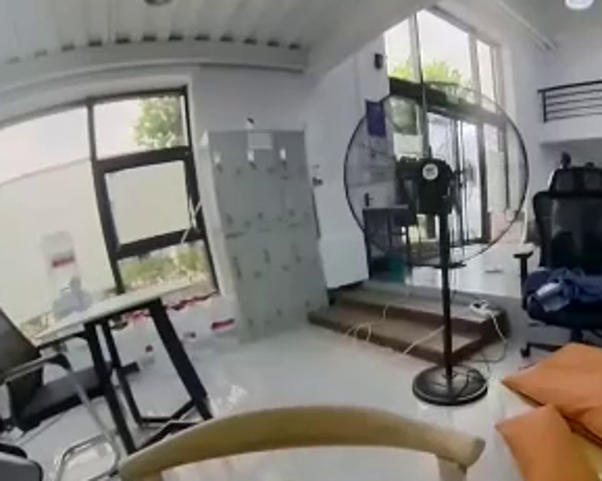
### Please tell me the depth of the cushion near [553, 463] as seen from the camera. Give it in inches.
I'd estimate 17.4 in.

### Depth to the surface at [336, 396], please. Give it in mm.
1647 mm from the camera.

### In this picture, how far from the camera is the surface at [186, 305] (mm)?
I'd estimate 2992 mm.

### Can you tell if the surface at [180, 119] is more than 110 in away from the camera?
yes

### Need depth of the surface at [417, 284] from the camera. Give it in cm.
307.0 cm.

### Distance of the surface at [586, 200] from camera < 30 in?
no

